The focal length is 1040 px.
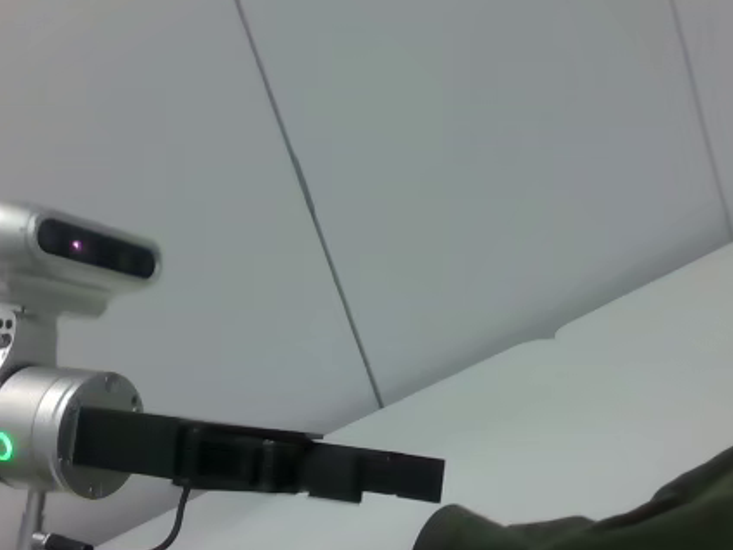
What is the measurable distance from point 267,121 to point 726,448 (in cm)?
44.0

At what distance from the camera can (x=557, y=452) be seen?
70.8cm

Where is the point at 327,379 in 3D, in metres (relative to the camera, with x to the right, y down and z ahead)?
(-0.034, 0.092, 0.913)

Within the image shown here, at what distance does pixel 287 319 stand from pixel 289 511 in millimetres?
185

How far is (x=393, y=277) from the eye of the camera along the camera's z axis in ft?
3.026

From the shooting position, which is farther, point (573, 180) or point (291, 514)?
point (573, 180)

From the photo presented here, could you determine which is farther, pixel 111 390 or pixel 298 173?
pixel 298 173

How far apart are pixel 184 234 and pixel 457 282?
0.252 m

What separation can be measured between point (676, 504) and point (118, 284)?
12.70 inches

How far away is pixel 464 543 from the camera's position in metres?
0.572

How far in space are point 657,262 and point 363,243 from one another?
29.9 centimetres

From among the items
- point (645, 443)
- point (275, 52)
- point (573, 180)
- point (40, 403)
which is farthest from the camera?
point (573, 180)

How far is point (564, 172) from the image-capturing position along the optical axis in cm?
96.4

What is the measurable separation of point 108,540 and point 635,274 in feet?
1.761

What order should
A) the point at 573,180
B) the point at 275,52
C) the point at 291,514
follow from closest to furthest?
the point at 291,514 → the point at 275,52 → the point at 573,180

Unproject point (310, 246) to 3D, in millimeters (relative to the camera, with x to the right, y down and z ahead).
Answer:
(-48, -24, 891)

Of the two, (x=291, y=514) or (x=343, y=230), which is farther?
(x=343, y=230)

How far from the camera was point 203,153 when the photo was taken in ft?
2.781

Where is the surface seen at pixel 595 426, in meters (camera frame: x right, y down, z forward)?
(0.158, 0.104, 0.726)

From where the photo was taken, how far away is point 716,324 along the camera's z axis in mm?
825

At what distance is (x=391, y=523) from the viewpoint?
0.693 m

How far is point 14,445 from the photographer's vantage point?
45.4cm

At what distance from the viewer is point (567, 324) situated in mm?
951
